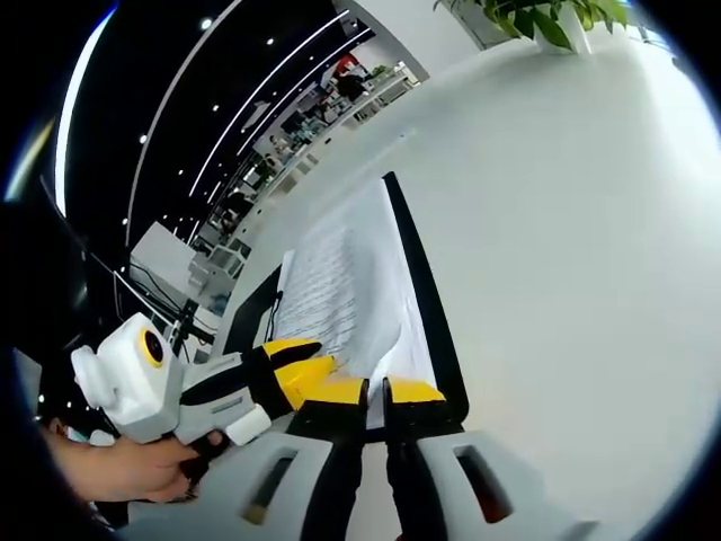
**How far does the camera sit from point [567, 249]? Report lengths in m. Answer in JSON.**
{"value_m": 0.101}

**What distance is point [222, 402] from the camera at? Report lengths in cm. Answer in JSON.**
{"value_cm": 12.3}

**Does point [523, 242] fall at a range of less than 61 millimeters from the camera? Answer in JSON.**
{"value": false}

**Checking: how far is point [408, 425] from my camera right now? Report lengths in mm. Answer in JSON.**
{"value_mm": 70}

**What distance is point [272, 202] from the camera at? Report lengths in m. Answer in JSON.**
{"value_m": 2.487}

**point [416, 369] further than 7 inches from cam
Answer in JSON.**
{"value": false}

